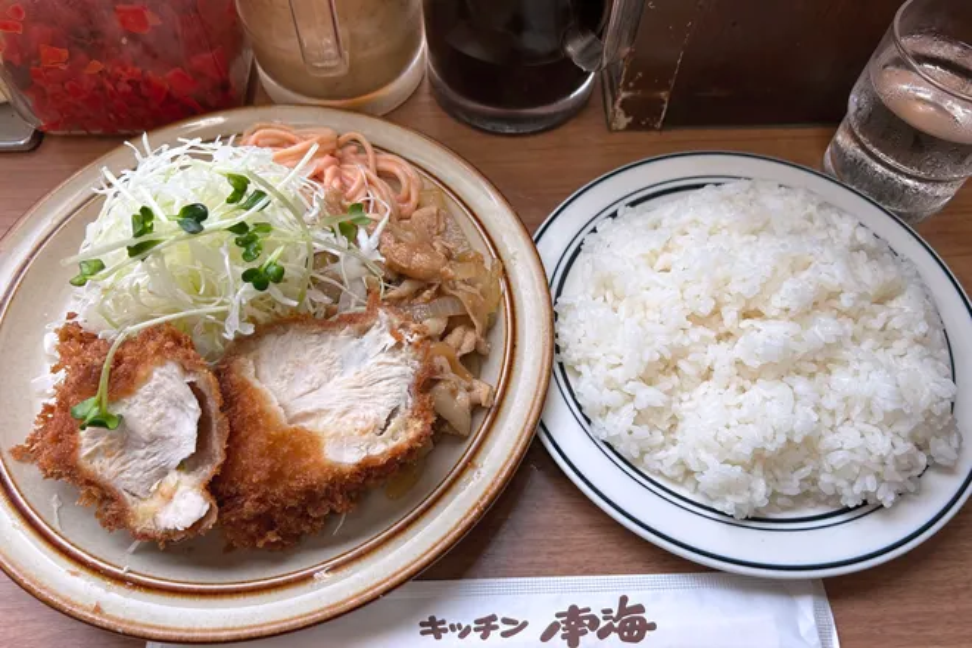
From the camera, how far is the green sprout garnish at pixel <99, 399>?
The camera is separated from the green sprout garnish at pixel <99, 399> by 37.8 cm.
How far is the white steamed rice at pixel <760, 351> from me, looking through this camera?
Relative to the camera, the white steamed rice at pixel <760, 351> sits at a depth of 41.4 cm.
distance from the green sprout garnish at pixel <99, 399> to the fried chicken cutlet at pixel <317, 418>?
Between the green sprout garnish at pixel <99, 399> and the fried chicken cutlet at pixel <317, 418>, the distance is 8.0 cm.
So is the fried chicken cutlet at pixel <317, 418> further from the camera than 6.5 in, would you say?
Yes.
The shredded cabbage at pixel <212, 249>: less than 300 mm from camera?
No.
